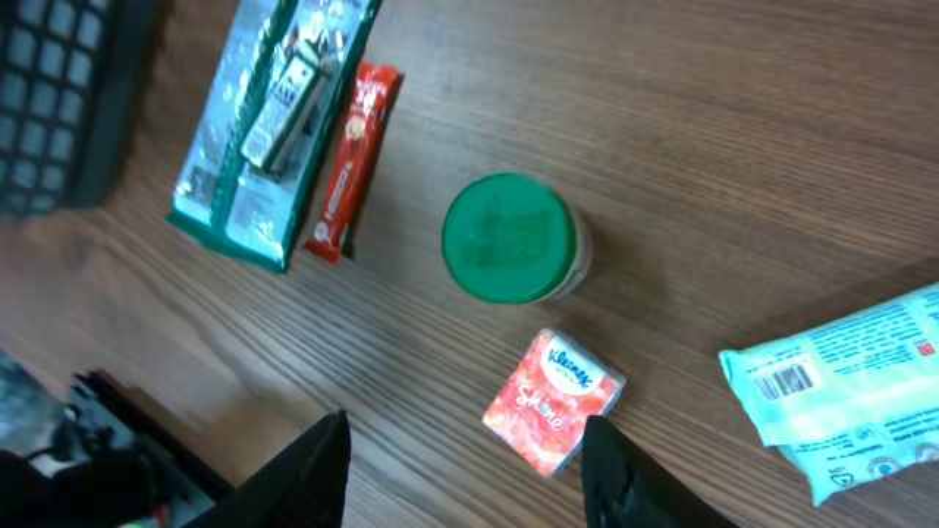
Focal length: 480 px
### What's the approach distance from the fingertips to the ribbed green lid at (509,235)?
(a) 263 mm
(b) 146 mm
b

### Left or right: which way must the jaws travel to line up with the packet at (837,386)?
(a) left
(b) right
b

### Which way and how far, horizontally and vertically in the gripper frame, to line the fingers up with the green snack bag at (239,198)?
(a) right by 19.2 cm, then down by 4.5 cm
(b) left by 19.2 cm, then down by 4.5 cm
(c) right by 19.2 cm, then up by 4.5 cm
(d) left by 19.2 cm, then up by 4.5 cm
b

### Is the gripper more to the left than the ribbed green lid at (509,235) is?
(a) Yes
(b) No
a

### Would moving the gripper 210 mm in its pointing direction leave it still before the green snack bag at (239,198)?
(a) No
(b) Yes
b

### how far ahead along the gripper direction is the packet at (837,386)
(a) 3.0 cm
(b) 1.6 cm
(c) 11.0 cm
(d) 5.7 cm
c

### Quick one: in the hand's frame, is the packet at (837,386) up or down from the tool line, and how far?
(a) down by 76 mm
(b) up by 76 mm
a

